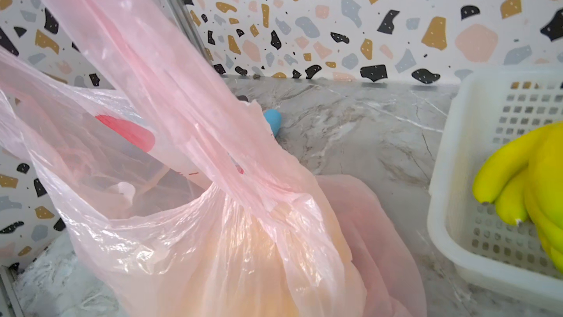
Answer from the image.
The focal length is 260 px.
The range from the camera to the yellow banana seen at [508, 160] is 30.3 centimetres.
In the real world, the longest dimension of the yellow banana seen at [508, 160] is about 10.9 centimetres.
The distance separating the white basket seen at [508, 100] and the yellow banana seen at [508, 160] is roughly 7.8 centimetres.
